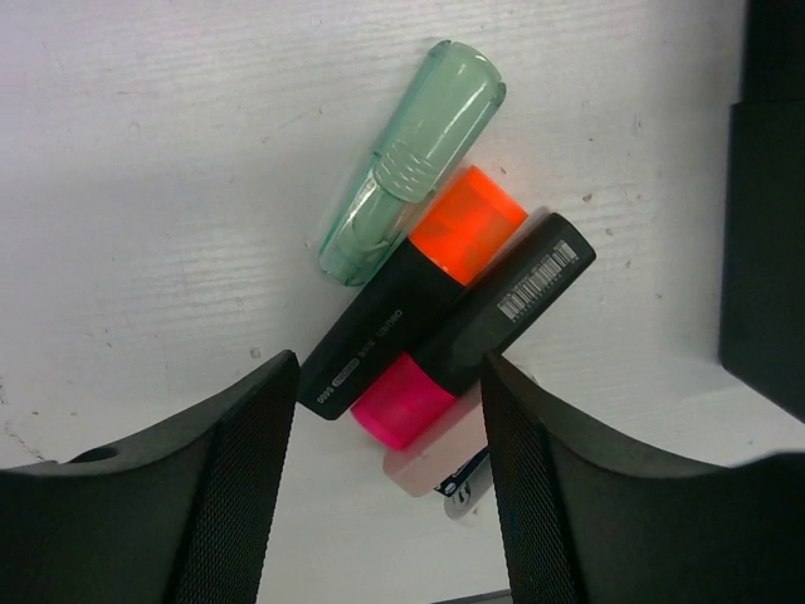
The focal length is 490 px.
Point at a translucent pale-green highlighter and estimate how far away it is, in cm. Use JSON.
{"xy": [457, 91], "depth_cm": 15.0}
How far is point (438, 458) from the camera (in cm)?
18.0
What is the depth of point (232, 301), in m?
0.177
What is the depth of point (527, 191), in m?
0.174
